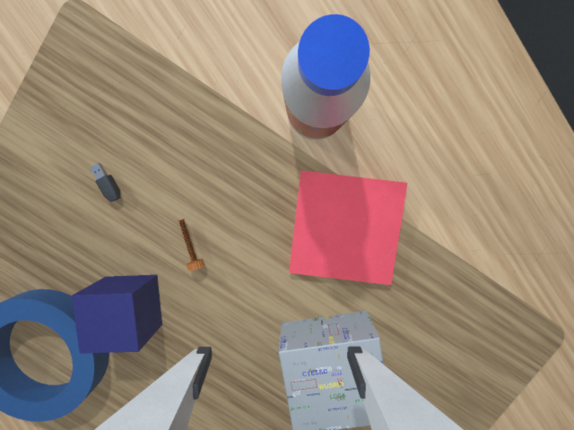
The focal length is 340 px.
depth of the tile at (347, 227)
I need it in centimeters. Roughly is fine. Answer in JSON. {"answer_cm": 29}
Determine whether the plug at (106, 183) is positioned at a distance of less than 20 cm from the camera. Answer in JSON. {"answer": false}
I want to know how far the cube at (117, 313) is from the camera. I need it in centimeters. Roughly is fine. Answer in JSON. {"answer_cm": 26}
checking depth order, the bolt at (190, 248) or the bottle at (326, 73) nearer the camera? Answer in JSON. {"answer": "bottle"}
